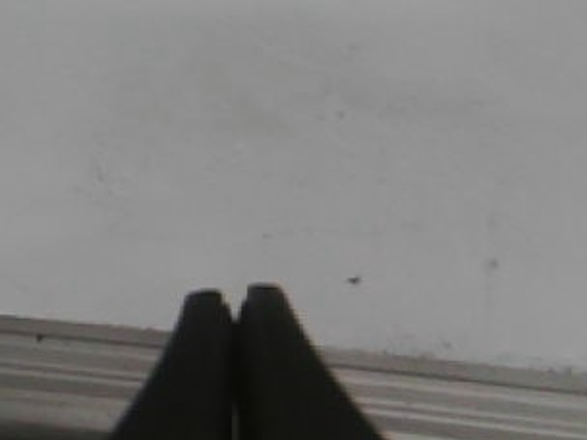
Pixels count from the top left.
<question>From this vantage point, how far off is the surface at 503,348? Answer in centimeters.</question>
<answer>Approx. 16 cm.</answer>
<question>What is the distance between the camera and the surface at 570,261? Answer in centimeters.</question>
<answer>Approx. 16 cm.</answer>
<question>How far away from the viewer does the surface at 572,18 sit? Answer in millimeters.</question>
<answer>Approx. 166 mm.</answer>
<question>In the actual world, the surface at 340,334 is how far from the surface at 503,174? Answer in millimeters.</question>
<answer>Approx. 39 mm.</answer>
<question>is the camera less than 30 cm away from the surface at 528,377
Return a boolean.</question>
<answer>True</answer>
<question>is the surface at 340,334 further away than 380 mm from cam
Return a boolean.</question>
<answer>False</answer>
